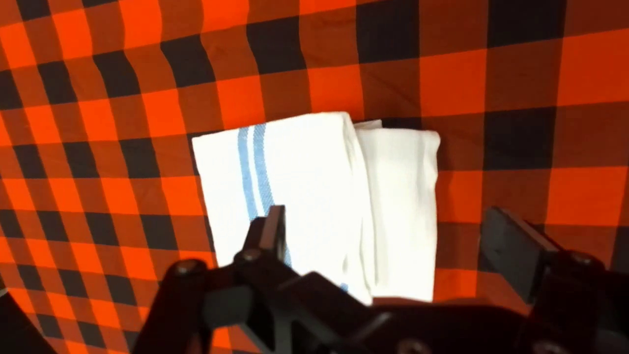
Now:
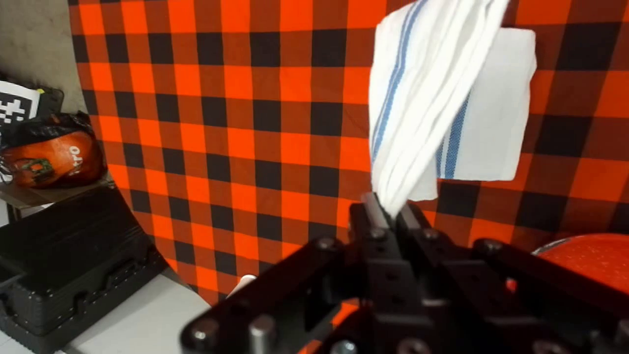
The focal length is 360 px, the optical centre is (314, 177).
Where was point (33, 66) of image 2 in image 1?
out of view
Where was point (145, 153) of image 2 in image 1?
[42, 274]
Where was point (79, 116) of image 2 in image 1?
hidden
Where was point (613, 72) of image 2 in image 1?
[557, 170]
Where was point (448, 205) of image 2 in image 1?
hidden
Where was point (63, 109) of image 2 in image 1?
hidden
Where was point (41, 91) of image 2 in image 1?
out of view
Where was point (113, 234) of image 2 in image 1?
hidden
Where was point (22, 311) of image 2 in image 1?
out of view
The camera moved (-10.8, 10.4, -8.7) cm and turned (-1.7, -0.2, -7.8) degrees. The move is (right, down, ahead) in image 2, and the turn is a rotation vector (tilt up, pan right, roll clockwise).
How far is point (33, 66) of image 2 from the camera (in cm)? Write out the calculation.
In image 1: out of view, so can't triangulate
Estimated depth ≈ 170.2 cm
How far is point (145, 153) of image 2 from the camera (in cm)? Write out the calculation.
In image 1: (42, 274)
Lens distortion: small
With the camera's turn undone = (42, 274) rotated by (1.7, 0.2, 7.8) degrees = (36, 225)
Shift in x = 36 - 145 = -109 px
Pixels from centre = 36 - 314 = -278 px
Depth = (focal length * move right - pixels from centre * move ahead) / shift = (360 * (-10.8) - (-278) * (-8.7)) / (-109) = (-3888 - 2418.6) / (-109) = -6306.6 / (-109) = 57.9 cm
